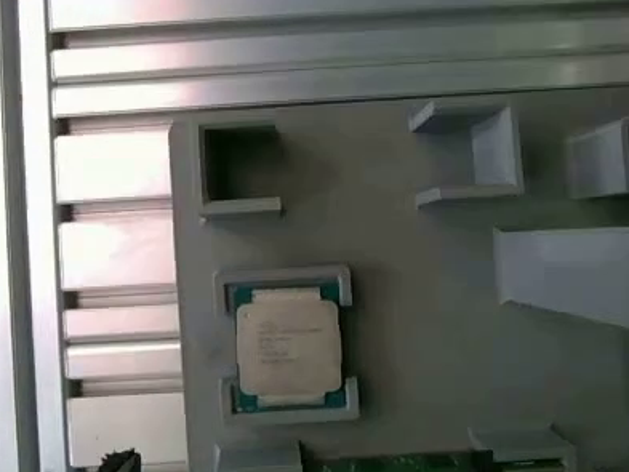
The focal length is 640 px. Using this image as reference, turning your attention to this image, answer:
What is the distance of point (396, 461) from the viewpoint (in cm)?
31.1

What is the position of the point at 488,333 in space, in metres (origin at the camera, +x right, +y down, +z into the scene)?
(0.084, 0.047, 0.319)

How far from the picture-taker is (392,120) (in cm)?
31.2

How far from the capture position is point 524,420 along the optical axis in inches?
12.63

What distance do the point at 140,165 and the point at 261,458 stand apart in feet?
0.51

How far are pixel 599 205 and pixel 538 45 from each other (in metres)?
0.09

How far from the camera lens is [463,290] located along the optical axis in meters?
0.32

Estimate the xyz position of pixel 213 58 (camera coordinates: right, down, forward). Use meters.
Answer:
(-0.051, -0.090, 0.315)

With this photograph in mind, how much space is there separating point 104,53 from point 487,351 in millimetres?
241

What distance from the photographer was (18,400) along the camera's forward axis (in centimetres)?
30.6

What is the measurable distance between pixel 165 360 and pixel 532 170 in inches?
7.99

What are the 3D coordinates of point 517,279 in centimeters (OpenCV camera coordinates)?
(9.0, 1.9, 29.1)

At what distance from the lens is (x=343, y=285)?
302 mm

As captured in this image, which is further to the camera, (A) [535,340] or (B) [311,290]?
(A) [535,340]

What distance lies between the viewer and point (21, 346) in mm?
309

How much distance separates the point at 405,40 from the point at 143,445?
242 millimetres

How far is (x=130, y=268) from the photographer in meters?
0.31

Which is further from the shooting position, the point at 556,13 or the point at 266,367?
the point at 556,13

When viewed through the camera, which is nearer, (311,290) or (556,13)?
(311,290)

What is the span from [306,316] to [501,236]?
10.0cm

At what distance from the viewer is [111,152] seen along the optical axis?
0.31 metres
